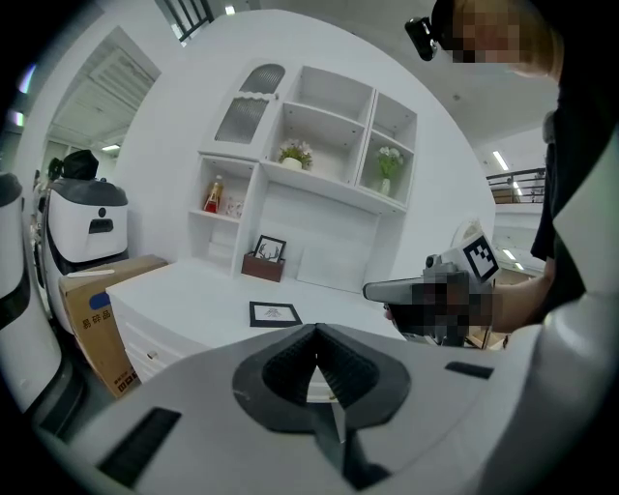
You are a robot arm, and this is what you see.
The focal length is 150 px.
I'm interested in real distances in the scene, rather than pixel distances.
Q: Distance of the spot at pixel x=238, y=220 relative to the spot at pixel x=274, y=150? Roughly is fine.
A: Somewhere around 16 in.
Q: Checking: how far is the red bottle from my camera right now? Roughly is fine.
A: Roughly 24 in.
